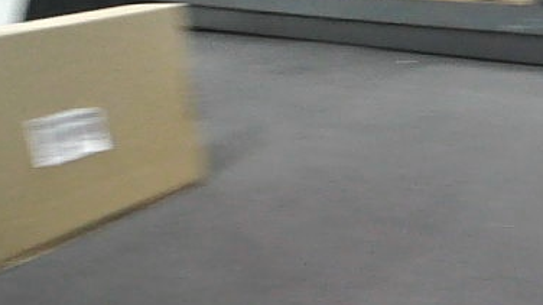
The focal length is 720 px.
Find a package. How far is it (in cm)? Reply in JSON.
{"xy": [48, 159], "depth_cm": 48.7}
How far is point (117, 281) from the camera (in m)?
0.472
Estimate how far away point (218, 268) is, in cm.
48.4
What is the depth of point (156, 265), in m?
0.490
